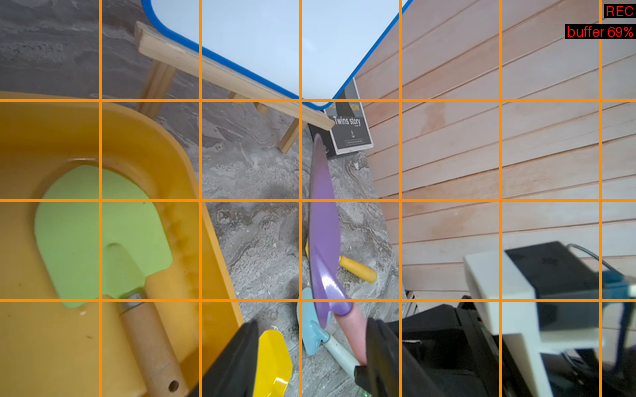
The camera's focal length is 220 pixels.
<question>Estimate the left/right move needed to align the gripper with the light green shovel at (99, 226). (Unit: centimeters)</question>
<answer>16.6 cm left</answer>
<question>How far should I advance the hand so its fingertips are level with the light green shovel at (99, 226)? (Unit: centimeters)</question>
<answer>approximately 8.5 cm</answer>
